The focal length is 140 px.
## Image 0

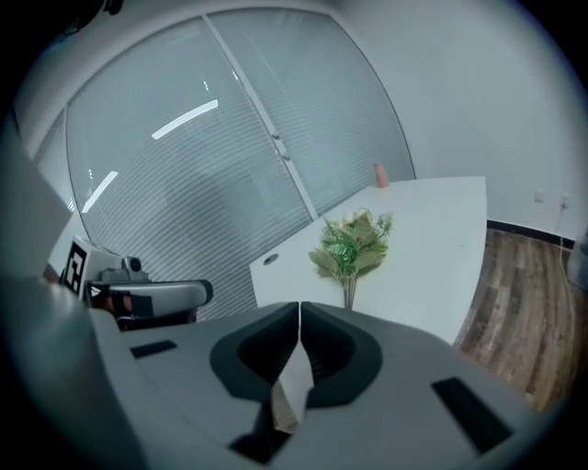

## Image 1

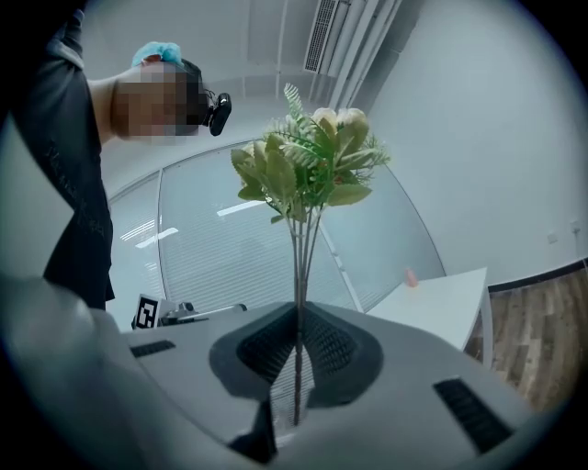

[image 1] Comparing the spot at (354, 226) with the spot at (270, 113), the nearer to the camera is the spot at (354, 226).
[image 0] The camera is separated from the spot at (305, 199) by 67.5 centimetres.
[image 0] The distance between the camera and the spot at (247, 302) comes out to 65.4 centimetres.
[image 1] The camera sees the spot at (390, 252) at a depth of 98.1 centimetres.
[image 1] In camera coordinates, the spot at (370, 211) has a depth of 107.7 centimetres.
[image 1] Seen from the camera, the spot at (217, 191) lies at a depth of 90.6 centimetres.
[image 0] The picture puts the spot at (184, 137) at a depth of 42.7 centimetres.
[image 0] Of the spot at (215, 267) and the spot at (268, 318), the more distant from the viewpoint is the spot at (215, 267).
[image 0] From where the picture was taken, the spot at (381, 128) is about 80.1 centimetres away.
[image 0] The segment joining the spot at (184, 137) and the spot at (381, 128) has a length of 124.5 centimetres.
